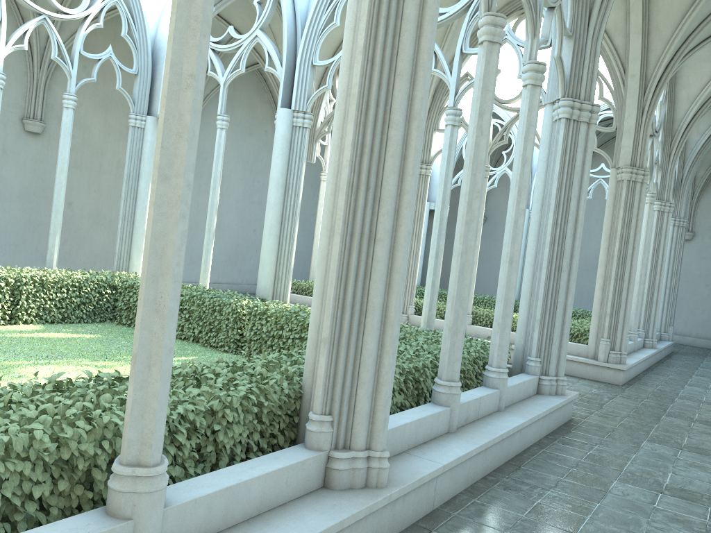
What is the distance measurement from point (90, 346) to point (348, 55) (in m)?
6.44

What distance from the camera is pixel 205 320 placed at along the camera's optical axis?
9.74 metres

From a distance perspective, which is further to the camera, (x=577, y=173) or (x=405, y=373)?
(x=577, y=173)

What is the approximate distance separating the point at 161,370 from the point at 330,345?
137 cm

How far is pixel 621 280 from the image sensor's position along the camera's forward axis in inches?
458

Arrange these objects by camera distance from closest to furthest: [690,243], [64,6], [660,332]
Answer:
[64,6]
[660,332]
[690,243]

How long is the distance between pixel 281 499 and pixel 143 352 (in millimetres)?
1363

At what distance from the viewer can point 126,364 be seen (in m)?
7.83

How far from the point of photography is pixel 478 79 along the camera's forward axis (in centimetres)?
546

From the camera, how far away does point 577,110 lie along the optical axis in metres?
7.66

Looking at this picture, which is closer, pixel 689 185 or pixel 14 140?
pixel 14 140

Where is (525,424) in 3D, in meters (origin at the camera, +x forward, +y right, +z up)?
(6.21, 1.71, -1.59)

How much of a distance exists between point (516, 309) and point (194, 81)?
1885cm

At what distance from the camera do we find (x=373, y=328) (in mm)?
3906

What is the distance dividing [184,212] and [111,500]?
1270mm

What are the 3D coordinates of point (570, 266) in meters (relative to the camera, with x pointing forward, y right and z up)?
(7.83, 2.73, 0.00)

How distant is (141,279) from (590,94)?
270 inches

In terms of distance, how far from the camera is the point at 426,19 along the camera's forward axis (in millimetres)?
3894

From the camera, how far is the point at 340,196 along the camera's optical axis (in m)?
3.83

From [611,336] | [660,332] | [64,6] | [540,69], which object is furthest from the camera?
[660,332]

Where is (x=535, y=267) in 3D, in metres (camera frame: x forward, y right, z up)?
(7.94, 2.32, -0.01)

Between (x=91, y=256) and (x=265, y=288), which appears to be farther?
(x=91, y=256)

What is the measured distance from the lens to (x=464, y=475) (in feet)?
16.6
